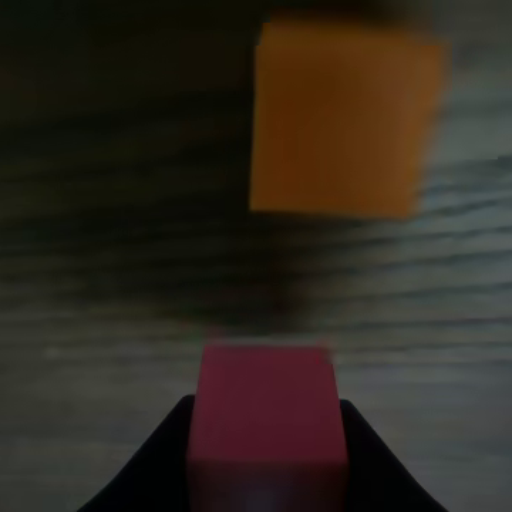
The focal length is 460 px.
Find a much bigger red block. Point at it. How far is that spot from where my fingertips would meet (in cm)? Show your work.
Where the fingertips would meet: at (261, 427), depth: about 9.6 cm
Much bigger red block: at (268, 464), depth: about 7.1 cm
Ahead = object depth - fingertip depth = 7.1 - 9.6 = -2.5 cm
Right of the fingertips: about 0.1 cm
Down from the fingertips: about -0.4 cm
Total distance = sqrt(ahead^2 + right^2 + down^2) = sqrt((-2.5)^2 + 0.1^2 + (-0.4)^2) = 2.5 cm
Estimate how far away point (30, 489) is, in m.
0.17
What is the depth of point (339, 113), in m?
0.07
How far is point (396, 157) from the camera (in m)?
0.07
